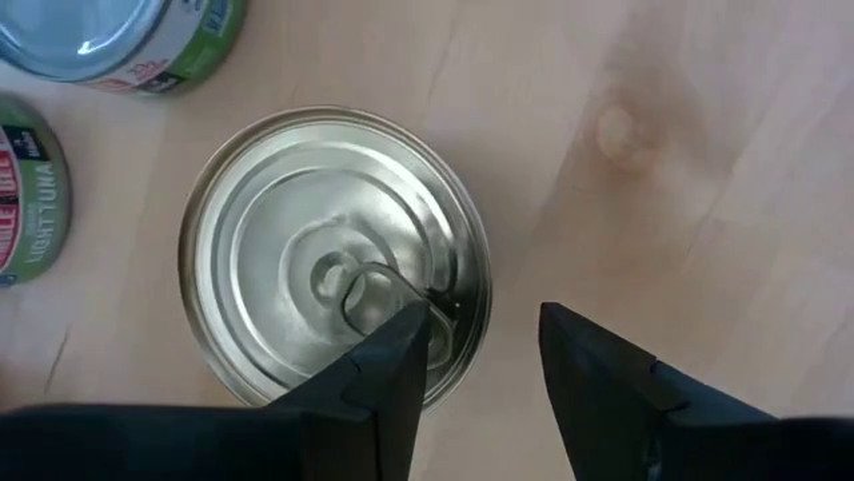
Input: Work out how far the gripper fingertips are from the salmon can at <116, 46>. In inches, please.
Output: roughly 4.9 inches
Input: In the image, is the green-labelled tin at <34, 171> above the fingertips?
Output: yes
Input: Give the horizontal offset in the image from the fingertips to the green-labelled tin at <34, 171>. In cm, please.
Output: 15.0 centimetres to the left
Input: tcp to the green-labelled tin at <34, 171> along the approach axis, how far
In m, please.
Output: roughly 0.053 metres
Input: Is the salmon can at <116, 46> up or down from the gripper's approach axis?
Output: up
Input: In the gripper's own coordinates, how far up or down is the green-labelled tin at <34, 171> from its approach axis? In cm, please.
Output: 2.8 centimetres up
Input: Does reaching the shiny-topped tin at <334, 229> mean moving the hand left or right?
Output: left
